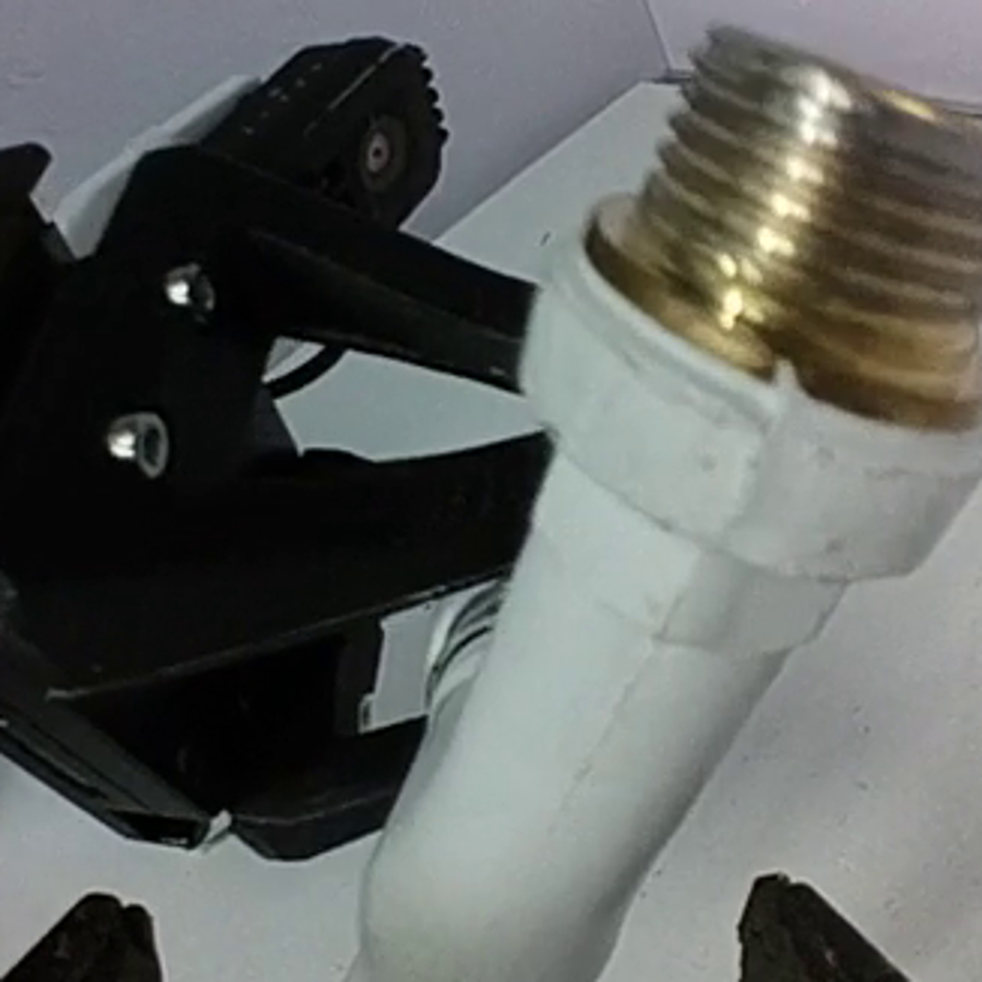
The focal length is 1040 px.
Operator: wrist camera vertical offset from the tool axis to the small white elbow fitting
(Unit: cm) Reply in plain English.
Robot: The gripper's vertical error to the small white elbow fitting, expressed in its own frame, is 6.3 centimetres up.
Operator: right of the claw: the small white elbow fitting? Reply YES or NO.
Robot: YES
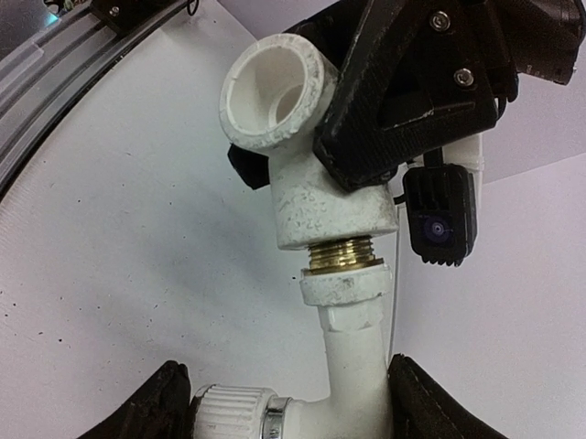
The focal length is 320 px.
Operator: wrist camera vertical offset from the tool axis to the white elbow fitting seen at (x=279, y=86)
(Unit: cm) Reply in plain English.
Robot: The gripper's vertical error to the white elbow fitting seen at (x=279, y=86), expressed in its own frame, is 8.4 centimetres up.
